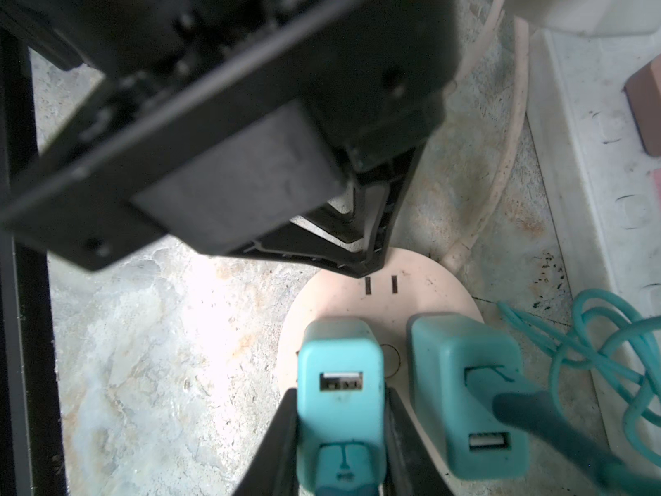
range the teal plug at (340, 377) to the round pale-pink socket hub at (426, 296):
6.5 cm
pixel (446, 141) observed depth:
16.6 cm
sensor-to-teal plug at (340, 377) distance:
8.2 cm
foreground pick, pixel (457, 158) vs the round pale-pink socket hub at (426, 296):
the round pale-pink socket hub at (426, 296)
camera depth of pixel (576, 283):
15.1 cm
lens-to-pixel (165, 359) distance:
15.8 cm
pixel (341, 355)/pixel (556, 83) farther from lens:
pixel (556, 83)
